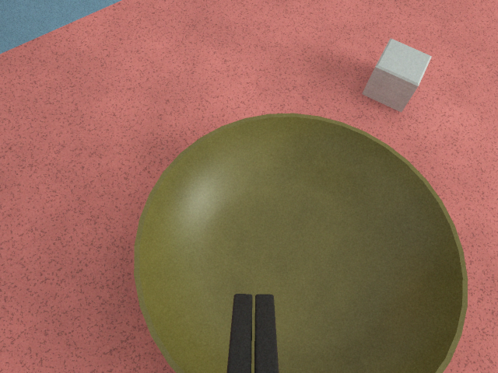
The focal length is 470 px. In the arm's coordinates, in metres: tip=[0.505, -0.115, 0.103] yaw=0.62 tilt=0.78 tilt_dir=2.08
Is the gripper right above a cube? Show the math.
Cube: pixel (397, 74)
Spot straight below the gripper: (233, 357)
Error right in the image ~ 0.116 m
Error up in the image ~ 0.204 m
Image right, in the arm's axes = (cos(yaw), sin(yaw)) = (cos(0.62), sin(0.62)) = (0.814, 0.581)
Image up, in the arm's axes = (-sin(yaw), cos(yaw)) = (-0.581, 0.814)
Move = error right * image right + error up * image up = 0.116 * (0.814, 0.581) + 0.204 * (-0.581, 0.814) = (-0.024, 0.233) m
Target = tip + move = (0.505, -0.115) + (-0.024, 0.233) = (0.481, 0.118) m
Distance to move = sqrt((-0.024)**2 + 0.233**2) = 0.234 m
Lined up (within 0.02 m)? 0.234 >= 0.02, so no
